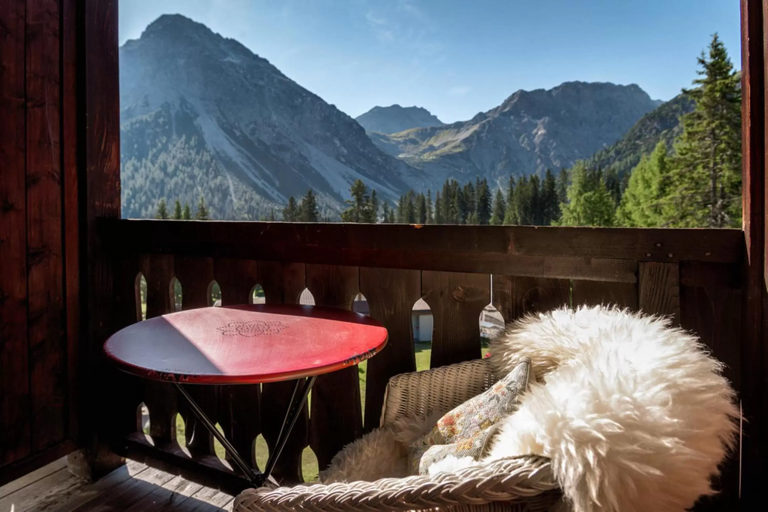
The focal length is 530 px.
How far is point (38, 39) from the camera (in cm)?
194.2
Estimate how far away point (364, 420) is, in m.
1.829
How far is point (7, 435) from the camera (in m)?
1.879
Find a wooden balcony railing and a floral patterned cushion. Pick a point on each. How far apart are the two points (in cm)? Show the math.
Wooden balcony railing: at (393, 293), depth: about 177.9 cm
Floral patterned cushion: at (471, 422), depth: about 123.9 cm
Offset across the image: about 31.4 cm
Depth offset = 177.9 - 123.9 = 54.0 cm
Total distance = sqrt(offset across the image^2 + depth offset^2) = sqrt(31.4^2 + 54.0^2) = 62.5 cm
